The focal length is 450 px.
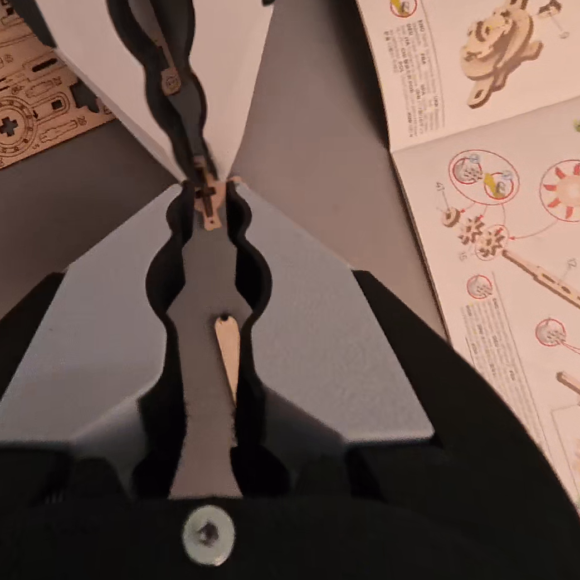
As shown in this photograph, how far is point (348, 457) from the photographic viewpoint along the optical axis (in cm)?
7.0

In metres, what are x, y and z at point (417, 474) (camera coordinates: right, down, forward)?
(0.016, 0.023, 0.068)

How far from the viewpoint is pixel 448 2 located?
5.93 inches

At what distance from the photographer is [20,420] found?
64mm

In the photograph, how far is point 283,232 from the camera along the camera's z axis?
10.8cm

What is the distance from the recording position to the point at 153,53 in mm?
122

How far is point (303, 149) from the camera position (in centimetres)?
17.0

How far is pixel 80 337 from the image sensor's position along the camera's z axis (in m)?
0.077

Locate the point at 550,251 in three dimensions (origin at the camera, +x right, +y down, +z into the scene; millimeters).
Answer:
(90, -17, 179)

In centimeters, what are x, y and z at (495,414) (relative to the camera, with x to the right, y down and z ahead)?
(2.9, 1.7, 7.7)

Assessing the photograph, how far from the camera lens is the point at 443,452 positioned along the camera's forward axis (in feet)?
0.232

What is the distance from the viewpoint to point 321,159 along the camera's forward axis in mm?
171
